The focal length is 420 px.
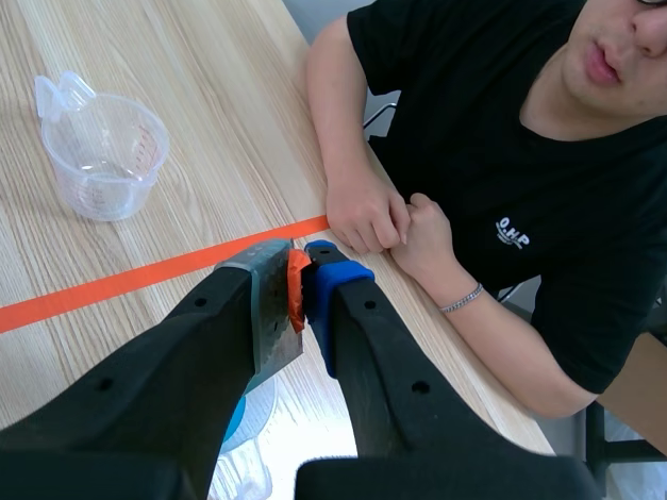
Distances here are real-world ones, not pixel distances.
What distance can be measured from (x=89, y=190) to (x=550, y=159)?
50.5cm

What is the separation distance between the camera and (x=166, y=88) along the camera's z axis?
1.645 feet

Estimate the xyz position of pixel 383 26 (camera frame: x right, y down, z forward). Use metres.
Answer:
(0.071, -0.317, 0.581)

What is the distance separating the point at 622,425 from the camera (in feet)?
5.881

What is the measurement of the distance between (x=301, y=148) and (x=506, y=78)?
11.07 inches

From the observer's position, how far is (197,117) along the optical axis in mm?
506

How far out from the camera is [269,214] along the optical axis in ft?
1.633

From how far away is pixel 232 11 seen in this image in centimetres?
62.5

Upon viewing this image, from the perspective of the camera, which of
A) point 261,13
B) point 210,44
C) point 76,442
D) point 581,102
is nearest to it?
point 76,442

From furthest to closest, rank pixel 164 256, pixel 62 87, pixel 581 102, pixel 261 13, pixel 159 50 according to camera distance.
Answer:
pixel 261 13
pixel 159 50
pixel 581 102
pixel 164 256
pixel 62 87

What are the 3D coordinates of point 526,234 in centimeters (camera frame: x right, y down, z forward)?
(26.3, -2.1, 56.4)

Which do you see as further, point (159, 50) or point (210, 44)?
point (210, 44)

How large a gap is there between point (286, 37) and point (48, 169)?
0.425 meters

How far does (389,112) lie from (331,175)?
0.428 metres

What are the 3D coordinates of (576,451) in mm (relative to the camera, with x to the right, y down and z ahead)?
(985, 819, 1664)

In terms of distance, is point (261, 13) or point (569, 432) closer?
point (261, 13)

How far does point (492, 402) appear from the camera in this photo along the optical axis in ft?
1.793

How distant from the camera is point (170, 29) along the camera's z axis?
54.7 centimetres

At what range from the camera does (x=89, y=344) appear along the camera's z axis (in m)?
0.348

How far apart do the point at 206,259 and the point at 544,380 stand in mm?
444

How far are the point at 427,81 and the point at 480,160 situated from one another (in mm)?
136

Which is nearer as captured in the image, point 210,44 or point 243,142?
point 243,142

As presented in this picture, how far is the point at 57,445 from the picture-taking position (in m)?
0.053
